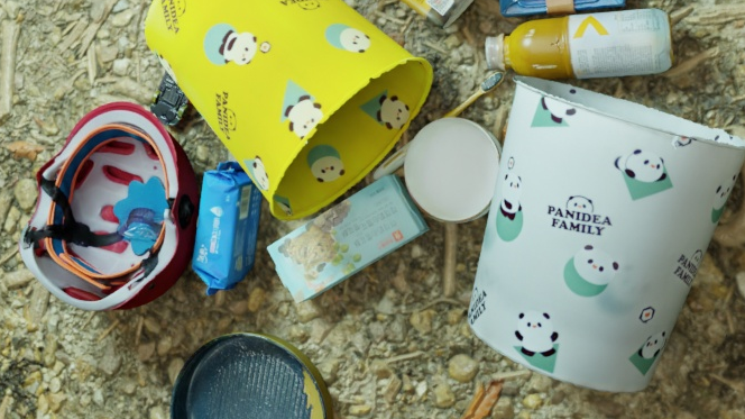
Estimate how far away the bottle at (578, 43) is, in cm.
109.0
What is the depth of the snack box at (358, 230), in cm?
117.3
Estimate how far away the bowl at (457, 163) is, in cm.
112.2
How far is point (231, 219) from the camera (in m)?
1.18
